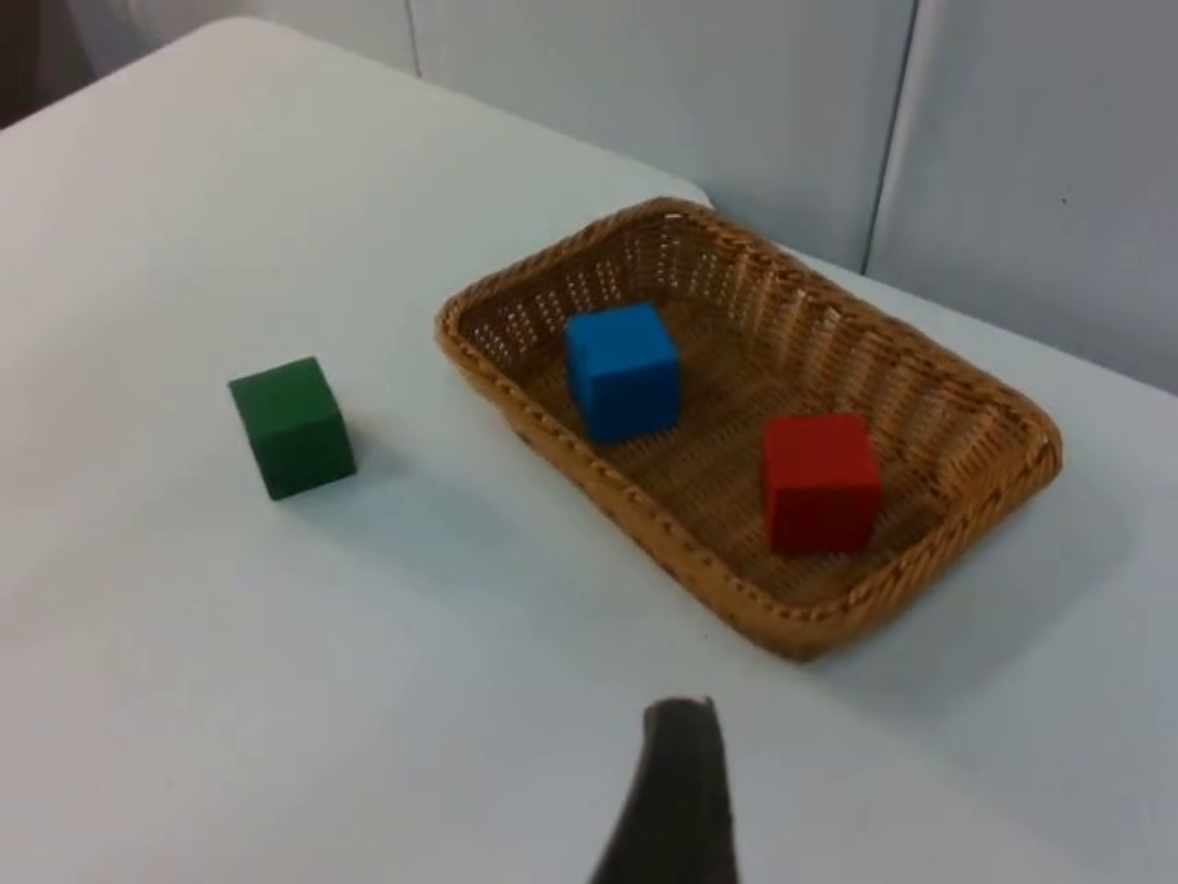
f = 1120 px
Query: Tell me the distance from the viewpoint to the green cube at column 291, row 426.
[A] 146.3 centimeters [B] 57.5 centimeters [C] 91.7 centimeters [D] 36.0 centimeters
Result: B
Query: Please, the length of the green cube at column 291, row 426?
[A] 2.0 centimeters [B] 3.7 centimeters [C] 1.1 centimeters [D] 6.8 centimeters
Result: D
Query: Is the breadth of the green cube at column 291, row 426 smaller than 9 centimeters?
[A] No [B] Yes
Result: B
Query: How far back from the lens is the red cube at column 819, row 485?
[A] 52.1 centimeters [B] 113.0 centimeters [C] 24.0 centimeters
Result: A
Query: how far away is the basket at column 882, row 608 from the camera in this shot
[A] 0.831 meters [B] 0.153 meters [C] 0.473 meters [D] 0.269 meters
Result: C
